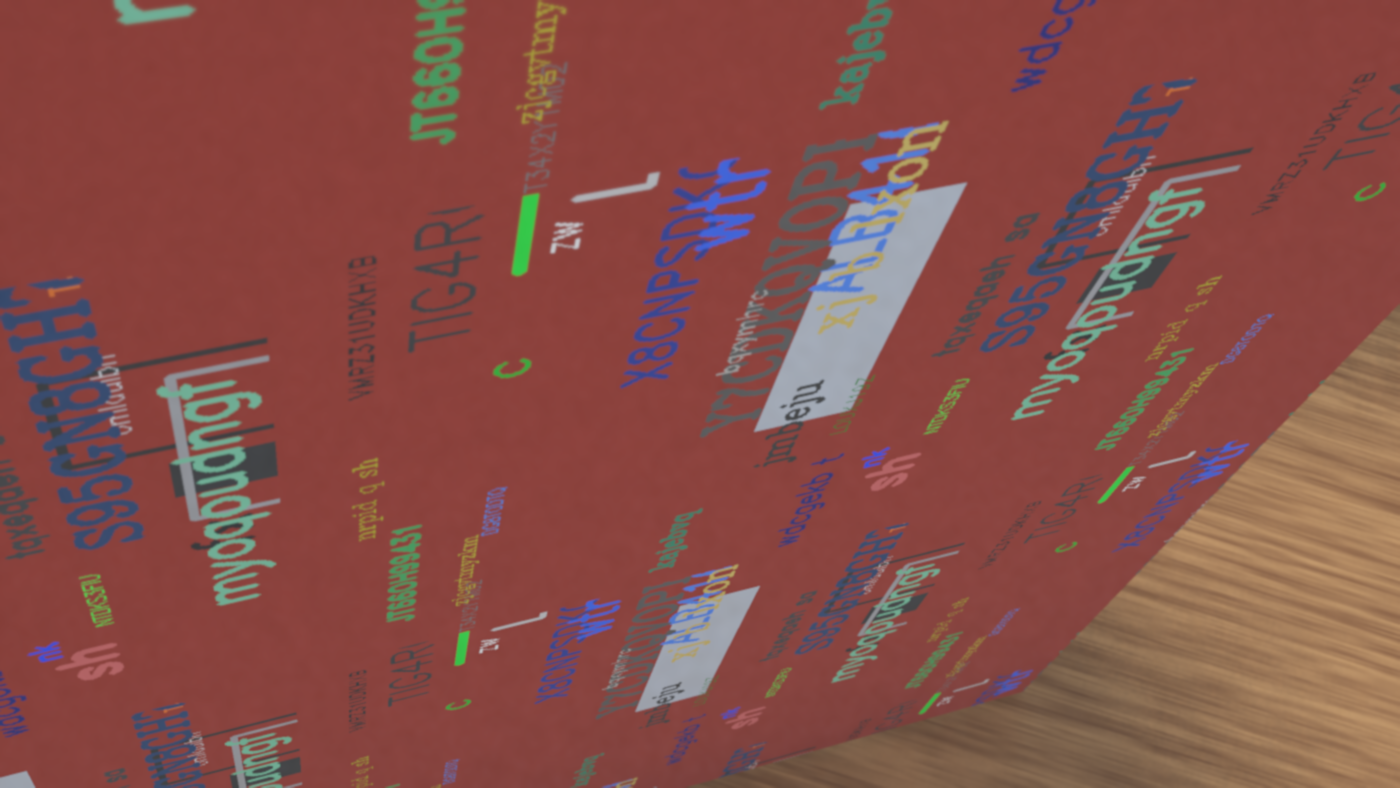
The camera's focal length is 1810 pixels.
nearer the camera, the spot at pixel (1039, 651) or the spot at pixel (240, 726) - the spot at pixel (240, 726)
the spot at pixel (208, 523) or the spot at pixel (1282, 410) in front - the spot at pixel (208, 523)
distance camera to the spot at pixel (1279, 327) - 226 mm
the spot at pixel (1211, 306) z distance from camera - 212 mm
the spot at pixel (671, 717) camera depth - 294 mm
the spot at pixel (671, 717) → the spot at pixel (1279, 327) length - 120 mm
